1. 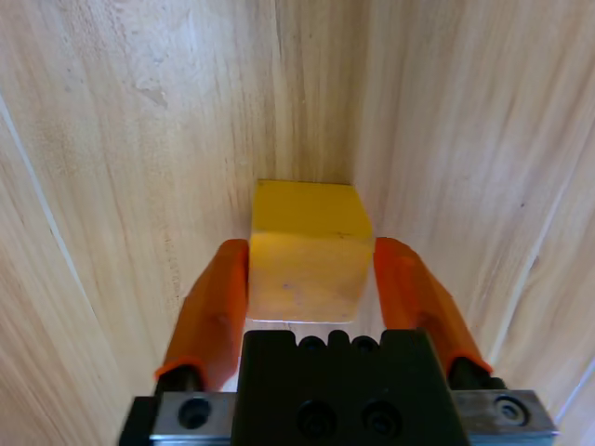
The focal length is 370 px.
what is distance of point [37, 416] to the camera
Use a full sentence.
The distance between the lens and point [37, 416] is 0.223 m.
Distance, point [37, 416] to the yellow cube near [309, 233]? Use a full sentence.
The Euclidean distance from point [37, 416] to the yellow cube near [309, 233] measures 0.227 m.
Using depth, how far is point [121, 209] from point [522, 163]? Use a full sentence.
Measured in 3D, the distance from point [121, 209] to point [522, 163] is 0.167 m.
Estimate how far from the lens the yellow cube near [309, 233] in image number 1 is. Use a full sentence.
The yellow cube near [309, 233] in image number 1 has a depth from the camera of 0.116 m.
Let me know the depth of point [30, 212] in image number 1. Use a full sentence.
The distance between the lens and point [30, 212] in image number 1 is 0.148 m.
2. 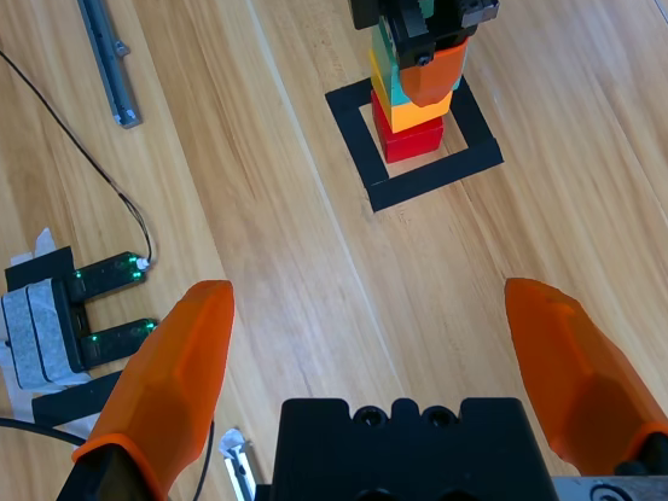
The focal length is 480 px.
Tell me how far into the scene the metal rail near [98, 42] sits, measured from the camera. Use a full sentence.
The metal rail near [98, 42] has a depth from the camera of 0.385 m.
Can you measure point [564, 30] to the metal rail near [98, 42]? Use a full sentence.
The distance from point [564, 30] to the metal rail near [98, 42] is 0.362 m.
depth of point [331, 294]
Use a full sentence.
From the lens, point [331, 294] is about 0.343 m away.
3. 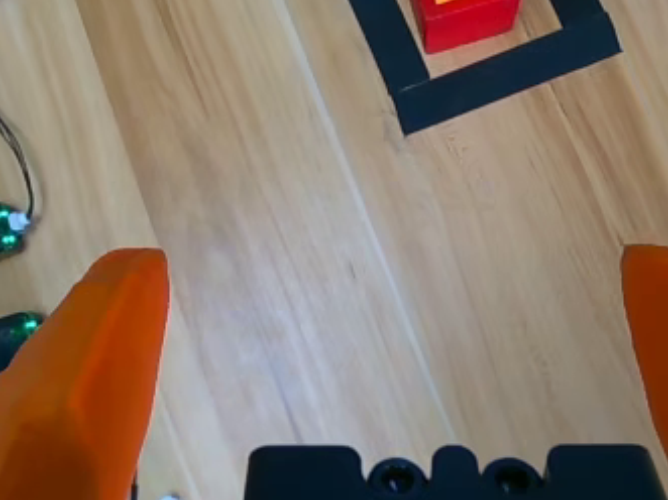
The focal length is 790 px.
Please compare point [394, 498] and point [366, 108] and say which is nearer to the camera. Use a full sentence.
Comparing point [394, 498] and point [366, 108], the smaller distance from the camera belongs to point [394, 498].
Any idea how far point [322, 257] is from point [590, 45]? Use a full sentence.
Point [322, 257] and point [590, 45] sit about 0.150 m from each other.
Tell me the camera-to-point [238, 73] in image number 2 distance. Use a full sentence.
In camera coordinates, point [238, 73] in image number 2 has a depth of 0.382 m.
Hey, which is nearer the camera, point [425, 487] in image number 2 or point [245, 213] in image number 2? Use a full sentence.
Of point [425, 487] in image number 2 and point [245, 213] in image number 2, nearest the camera position is point [425, 487] in image number 2.
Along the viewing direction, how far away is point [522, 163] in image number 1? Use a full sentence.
From where the picture was taken, point [522, 163] in image number 1 is about 0.148 m away.
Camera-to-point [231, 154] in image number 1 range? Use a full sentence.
The camera sees point [231, 154] in image number 1 at a depth of 0.140 m.
